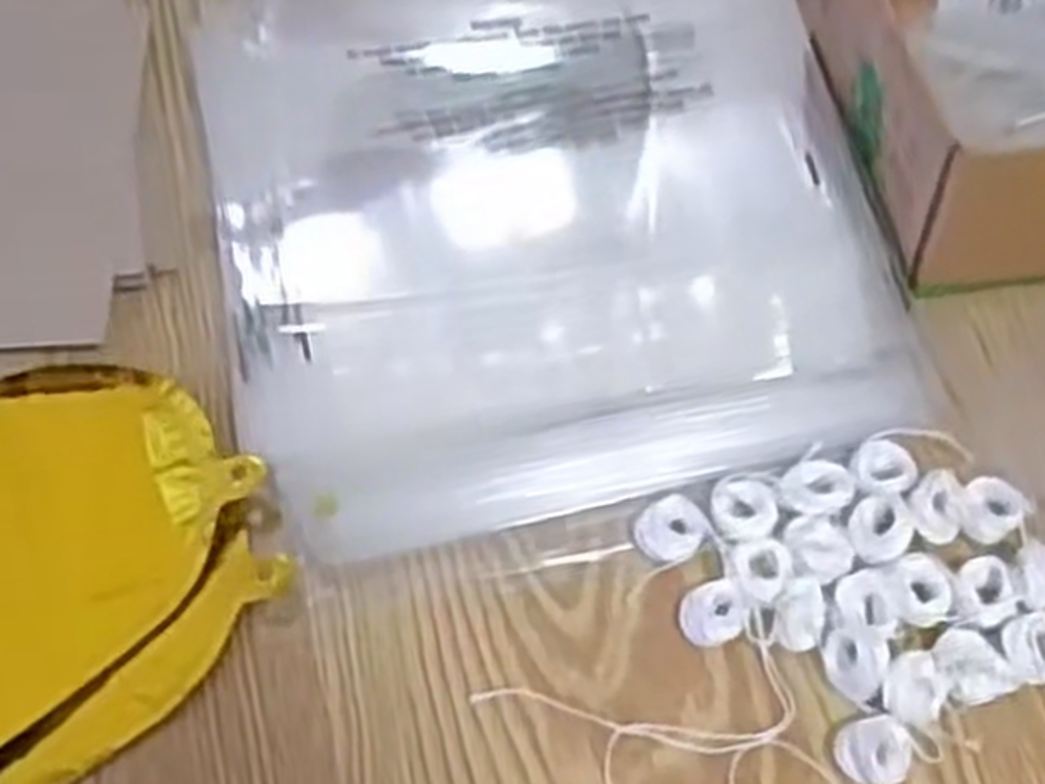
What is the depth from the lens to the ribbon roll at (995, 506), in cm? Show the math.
Edge pixels: (960, 509), (1031, 509)
Real size parallel to the image plane ≈ 2.2 cm
Size in pixels = 1031 - 960 = 71 px
Focal length ≈ 1330 px
Depth = focal length × real size / size in pixels = 1330 × 2.2 / 71 = 41.2 cm
